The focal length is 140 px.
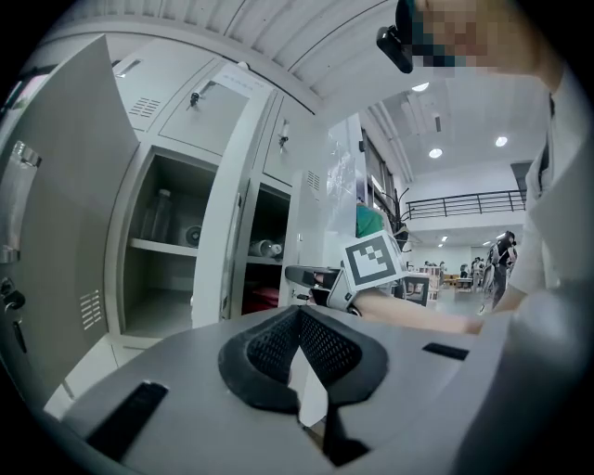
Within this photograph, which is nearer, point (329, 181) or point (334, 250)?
point (334, 250)

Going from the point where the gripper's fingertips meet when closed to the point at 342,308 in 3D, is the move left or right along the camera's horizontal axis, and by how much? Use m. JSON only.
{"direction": "right", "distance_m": 0.050}

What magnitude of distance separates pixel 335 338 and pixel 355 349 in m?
0.01

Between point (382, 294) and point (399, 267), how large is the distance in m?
0.05

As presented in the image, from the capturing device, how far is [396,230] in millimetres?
1336

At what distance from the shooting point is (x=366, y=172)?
6.771 ft

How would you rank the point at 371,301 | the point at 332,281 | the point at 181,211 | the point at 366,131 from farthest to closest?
the point at 366,131 > the point at 181,211 > the point at 332,281 > the point at 371,301

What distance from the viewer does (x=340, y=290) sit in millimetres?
171

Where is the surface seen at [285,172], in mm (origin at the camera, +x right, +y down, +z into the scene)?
(-41, -211, 436)

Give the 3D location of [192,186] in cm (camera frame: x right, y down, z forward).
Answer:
(-38.1, -17.8, 42.2)

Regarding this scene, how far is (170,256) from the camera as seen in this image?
0.49 meters

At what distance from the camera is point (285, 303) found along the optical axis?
0.25 meters

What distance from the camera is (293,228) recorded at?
0.28 m

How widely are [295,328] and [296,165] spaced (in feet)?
1.62

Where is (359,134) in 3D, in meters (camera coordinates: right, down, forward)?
(1.121, -1.865, 2.103)

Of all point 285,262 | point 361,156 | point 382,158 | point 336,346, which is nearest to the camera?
point 336,346

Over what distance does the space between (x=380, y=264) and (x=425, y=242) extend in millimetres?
6544

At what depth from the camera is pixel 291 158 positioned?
0.46 meters

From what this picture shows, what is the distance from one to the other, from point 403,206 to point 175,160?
279.87 inches

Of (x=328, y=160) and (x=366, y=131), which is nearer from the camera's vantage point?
(x=328, y=160)

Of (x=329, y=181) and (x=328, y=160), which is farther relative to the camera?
(x=329, y=181)

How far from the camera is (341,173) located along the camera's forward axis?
0.82 m

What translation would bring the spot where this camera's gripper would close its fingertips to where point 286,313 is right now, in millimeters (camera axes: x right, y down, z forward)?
(-16, 3, -16)

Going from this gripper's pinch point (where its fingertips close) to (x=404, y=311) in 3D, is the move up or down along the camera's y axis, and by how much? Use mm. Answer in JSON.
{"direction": "down", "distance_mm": 45}

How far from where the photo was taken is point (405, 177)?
4917 mm

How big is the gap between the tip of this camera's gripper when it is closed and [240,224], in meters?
0.29

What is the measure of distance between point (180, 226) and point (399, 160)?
622.5 cm
